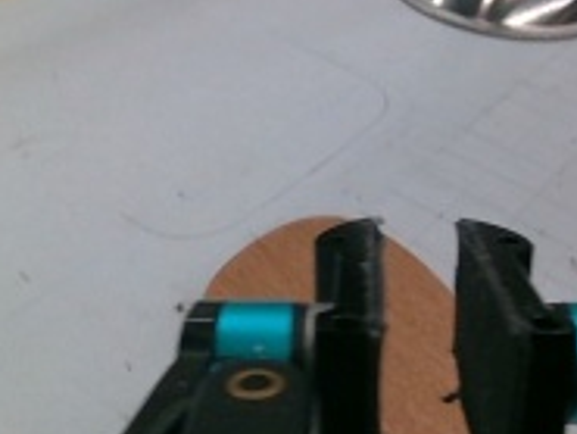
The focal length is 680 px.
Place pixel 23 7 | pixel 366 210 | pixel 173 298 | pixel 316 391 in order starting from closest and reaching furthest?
pixel 316 391
pixel 173 298
pixel 366 210
pixel 23 7

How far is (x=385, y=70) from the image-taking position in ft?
1.147

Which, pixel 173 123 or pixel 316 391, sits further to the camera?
pixel 173 123

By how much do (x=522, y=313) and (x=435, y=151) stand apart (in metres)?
0.227

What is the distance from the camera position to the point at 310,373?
7.8 cm

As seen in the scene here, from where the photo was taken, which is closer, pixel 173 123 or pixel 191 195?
pixel 191 195

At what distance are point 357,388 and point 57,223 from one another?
20.9 centimetres

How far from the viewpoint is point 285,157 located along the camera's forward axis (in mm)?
295

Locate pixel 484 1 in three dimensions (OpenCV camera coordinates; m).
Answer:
(0.117, -0.128, 0.398)

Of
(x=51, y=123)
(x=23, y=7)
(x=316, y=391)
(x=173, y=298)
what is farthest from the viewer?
(x=23, y=7)

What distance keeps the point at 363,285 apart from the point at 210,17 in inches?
12.97

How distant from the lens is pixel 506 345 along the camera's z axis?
7.8 cm

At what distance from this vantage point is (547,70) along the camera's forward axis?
0.353m

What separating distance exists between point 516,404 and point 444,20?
13.65 inches

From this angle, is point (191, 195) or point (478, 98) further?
point (478, 98)

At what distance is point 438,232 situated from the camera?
260 mm

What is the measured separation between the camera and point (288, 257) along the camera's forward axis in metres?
0.239

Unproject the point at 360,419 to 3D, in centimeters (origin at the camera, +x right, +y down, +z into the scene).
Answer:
(0.9, 2.4, 7.8)

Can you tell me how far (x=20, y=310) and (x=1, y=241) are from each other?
36mm

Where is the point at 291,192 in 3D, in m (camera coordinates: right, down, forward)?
(0.002, -0.010, 0.277)

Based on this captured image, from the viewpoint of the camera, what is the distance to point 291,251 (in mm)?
240

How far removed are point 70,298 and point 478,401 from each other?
17.8 centimetres

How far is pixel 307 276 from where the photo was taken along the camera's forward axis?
233 mm
